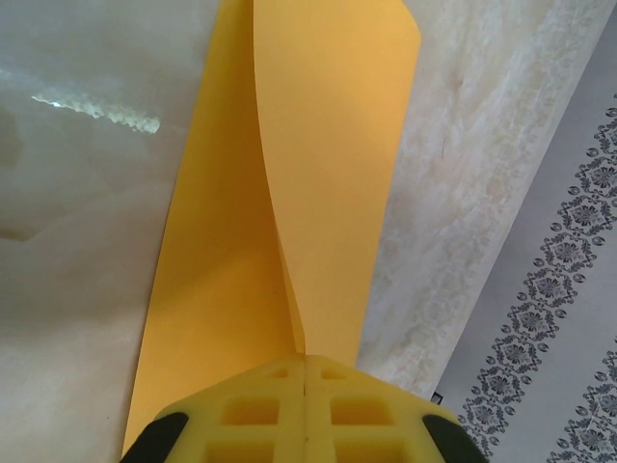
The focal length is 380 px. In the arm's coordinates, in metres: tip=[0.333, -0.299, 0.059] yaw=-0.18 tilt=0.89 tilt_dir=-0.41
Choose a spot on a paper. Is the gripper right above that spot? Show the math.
Paper: pixel (268, 253)
Spot straight below the gripper: (203, 297)
Offset right in the image: about 0.026 m
Offset up in the image: about 0.002 m
Image right, in the arm's axes = (cos(yaw), sin(yaw)) = (cos(-0.18), sin(-0.18)) = (0.984, -0.179)
Image up, in the arm's axes = (-sin(yaw), cos(yaw)) = (0.179, 0.984)
Move = offset right * image right + offset up * image up = 0.026 * (0.984, -0.179) + 0.002 * (0.179, 0.984) = (0.026, -0.003) m
Goal = tip + move = (0.333, -0.299) + (0.026, -0.003) = (0.359, -0.302) m
Distance to move = sqrt(0.026^2 + (-0.003)^2) = 0.026 m
Lined up (within 0.02 m)? 0.026 >= 0.02, so no
